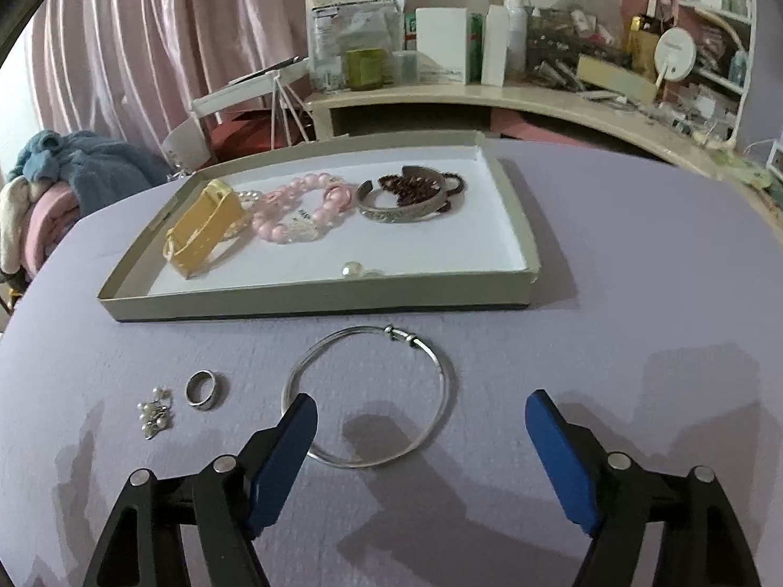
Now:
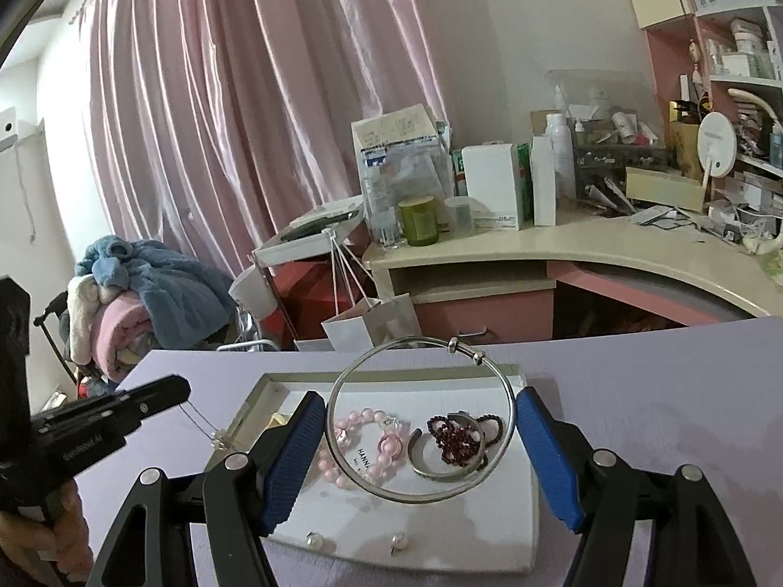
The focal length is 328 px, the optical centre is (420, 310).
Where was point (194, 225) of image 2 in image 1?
[127, 109]
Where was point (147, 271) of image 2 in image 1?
[77, 157]
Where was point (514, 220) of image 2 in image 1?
[461, 75]
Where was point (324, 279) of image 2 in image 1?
[260, 131]
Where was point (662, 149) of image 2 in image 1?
[618, 49]
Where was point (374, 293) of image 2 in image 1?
[313, 135]
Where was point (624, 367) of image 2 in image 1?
[581, 163]
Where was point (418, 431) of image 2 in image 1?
[368, 183]
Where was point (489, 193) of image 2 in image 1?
[438, 50]
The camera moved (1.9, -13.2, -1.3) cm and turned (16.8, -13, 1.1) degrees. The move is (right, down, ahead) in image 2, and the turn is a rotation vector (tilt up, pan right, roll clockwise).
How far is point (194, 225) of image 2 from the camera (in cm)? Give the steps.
In image 1: (127, 109)
Lens distortion: too large to triangulate
Depth ≈ 105.8 cm
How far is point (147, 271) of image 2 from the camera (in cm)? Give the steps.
In image 1: (77, 157)
Lens distortion: too large to triangulate
Depth ≈ 80.9 cm
